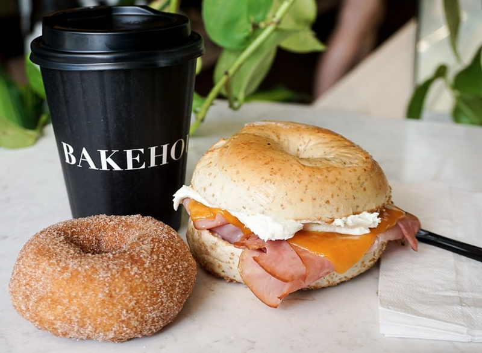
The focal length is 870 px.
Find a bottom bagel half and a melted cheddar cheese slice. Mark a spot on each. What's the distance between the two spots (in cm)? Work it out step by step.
Bottom bagel half: at (229, 259), depth ≈ 43.5 cm
Melted cheddar cheese slice: at (317, 239), depth ≈ 42.1 cm
Gap in the image plane ≈ 4.4 cm
Depth gap = 43.5 - 42.1 = 1.4 cm
Total distance = sqrt(gap in the image plane^2 + depth gap^2) = sqrt(4.4^2 + 1.4^2) = 4.6 cm
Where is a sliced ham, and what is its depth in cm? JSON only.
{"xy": [287, 258], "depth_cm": 41.6}
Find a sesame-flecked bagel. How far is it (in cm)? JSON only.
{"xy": [290, 174], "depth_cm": 42.0}
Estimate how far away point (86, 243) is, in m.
0.416
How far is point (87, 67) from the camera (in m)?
0.425
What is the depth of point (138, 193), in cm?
46.8
